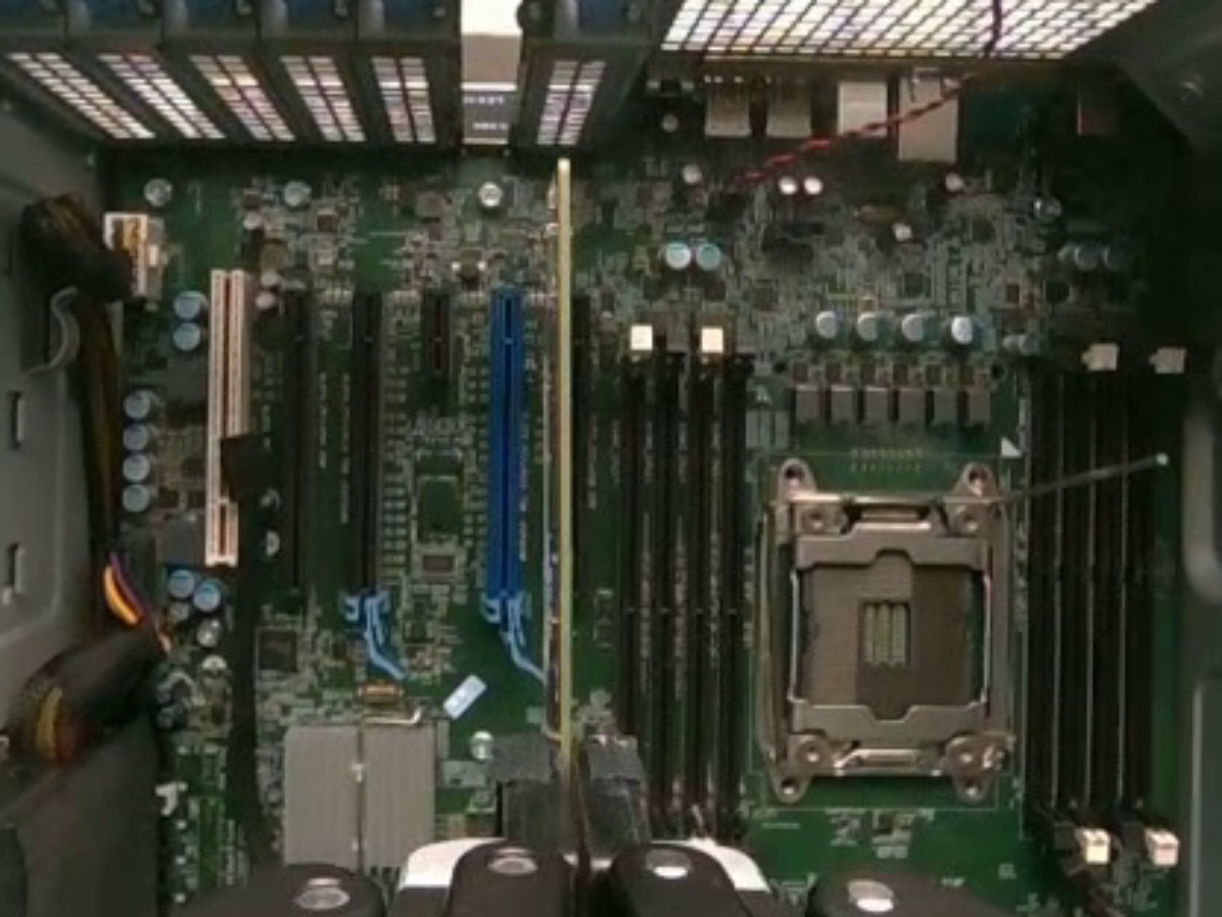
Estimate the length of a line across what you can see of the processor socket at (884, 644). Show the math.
Physical span ≈ 8.2 cm
Endpoints: (884, 498), (884, 774)
Span in the image = 774 - 498 = 276 px
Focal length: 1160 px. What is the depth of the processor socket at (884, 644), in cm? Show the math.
Depth = focal length · physical span / span in the image = 1160 · 8.2 / 276 = 34.5 cm
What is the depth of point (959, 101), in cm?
34.0
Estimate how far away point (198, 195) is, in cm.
34.8
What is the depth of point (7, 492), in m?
0.284
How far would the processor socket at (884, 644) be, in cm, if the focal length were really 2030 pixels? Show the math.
Depth = focal length · physical span / span in the image = 2030 · 8.2 / 276 = 60.3 cm
